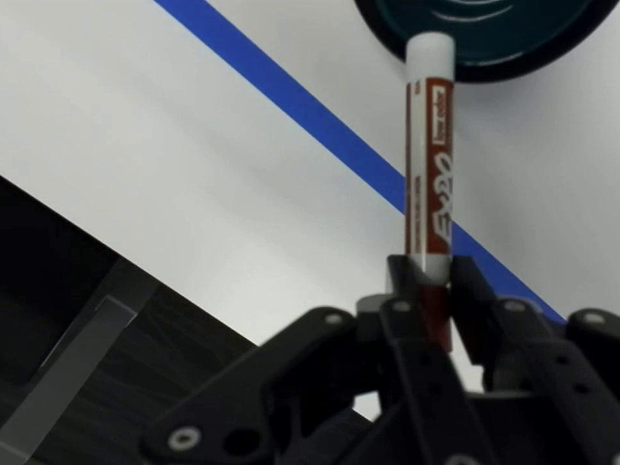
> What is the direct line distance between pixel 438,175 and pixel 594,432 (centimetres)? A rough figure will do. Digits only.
10
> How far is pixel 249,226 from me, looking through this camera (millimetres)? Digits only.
394
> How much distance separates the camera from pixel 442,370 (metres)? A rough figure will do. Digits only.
0.09
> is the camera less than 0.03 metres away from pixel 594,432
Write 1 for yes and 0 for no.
0
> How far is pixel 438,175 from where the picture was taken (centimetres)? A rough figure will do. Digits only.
16
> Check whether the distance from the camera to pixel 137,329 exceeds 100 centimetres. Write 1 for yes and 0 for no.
1
